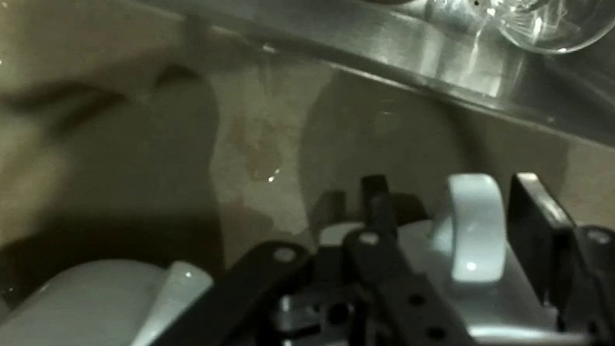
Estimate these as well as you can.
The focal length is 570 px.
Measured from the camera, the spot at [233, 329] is 9.8 centimetres away.
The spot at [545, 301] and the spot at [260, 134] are 10.6 centimetres apart.
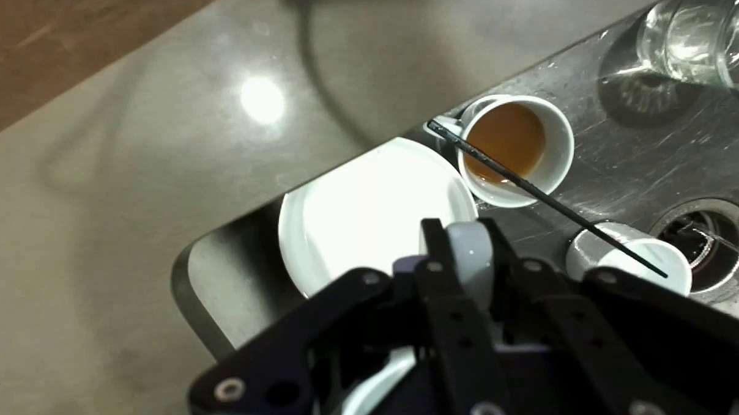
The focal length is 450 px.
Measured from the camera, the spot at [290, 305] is 39.5 centimetres away.
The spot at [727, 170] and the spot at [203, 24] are 46.2 centimetres apart.
